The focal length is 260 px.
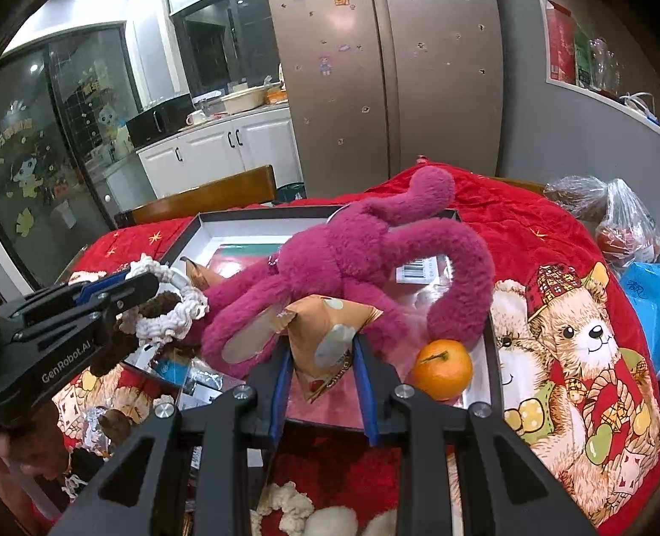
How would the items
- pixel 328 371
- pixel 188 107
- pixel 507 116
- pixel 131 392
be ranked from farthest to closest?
pixel 188 107
pixel 507 116
pixel 131 392
pixel 328 371

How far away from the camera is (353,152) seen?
1.021 metres

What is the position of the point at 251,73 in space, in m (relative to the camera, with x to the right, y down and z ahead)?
(-0.559, -1.418, 1.442)

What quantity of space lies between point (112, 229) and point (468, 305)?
83.56 inches

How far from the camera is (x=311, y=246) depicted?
176 mm

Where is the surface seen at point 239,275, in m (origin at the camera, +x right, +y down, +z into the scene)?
(-0.073, 0.006, 0.202)

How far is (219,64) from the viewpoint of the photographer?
1.403 metres

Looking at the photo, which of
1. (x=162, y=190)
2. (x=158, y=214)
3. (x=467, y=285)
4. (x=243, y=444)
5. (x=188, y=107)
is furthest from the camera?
(x=162, y=190)

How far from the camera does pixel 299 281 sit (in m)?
0.166

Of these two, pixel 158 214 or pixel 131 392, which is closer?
pixel 131 392

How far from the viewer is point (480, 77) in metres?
0.684

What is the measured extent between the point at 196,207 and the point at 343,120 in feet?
2.309

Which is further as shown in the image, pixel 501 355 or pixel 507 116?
pixel 507 116

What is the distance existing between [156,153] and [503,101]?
6.955ft

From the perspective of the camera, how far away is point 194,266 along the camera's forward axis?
214mm

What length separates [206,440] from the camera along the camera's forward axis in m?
0.051

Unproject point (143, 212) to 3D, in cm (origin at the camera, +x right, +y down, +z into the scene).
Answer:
(-45.6, -14.0, 51.2)

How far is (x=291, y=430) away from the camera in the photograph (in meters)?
0.150

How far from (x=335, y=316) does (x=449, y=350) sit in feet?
0.273

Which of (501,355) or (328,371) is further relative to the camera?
(501,355)

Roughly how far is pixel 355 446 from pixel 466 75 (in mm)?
1146

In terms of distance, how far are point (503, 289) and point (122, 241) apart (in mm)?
590

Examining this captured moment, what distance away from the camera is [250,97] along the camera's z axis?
4.293 feet
